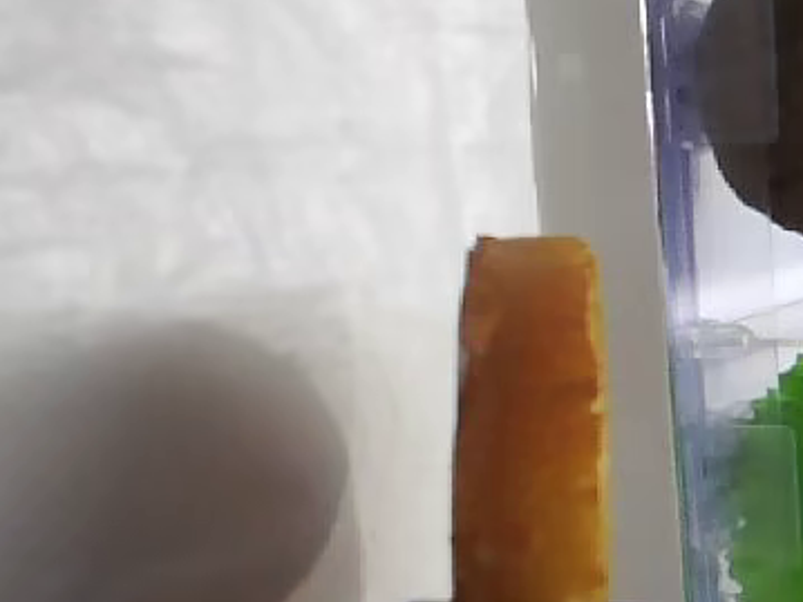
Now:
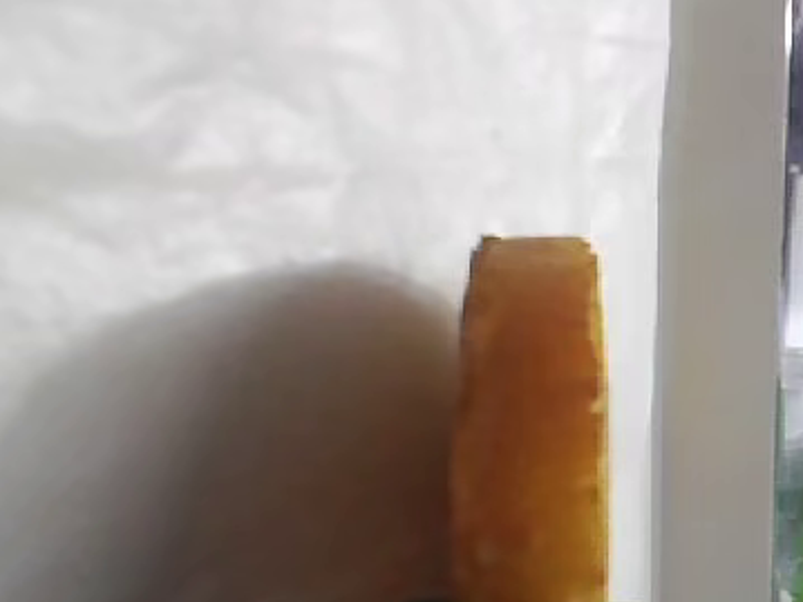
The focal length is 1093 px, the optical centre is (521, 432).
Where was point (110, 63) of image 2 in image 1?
out of view
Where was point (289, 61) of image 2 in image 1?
[113, 64]
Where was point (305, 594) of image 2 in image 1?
[176, 567]
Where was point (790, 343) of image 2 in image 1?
[702, 314]
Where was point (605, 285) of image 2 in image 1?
hidden
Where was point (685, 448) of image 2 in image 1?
hidden
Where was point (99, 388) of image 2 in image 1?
out of view
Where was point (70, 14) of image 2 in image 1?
out of view
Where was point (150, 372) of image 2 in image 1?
out of view
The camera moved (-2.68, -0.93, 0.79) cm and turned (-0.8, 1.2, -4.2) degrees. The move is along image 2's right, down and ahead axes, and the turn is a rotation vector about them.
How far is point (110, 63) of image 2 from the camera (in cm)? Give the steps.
Same point in image 1: out of view, so can't triangulate
Depth ≈ 12.9 cm
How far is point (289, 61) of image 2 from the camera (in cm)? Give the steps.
Same point in image 1: (113, 64)
Lens distortion: small
Without the rotation = (113, 64) rotated by (0.8, -1.2, 4.2) degrees = (114, 14)
Shift in x = 114 − 289 = -175 px
Pixels from centre = 114 − 521 = -407 px
Depth = (focal length × move right − pixels from centre × move ahead) ÷ shift = (1093 × (-2.68) − (-407) × 0.79) ÷ (-175) = (-2929.24 − (-321.53)) ÷ (-175) = -2607.71 ÷ (-175) = 14.9 cm
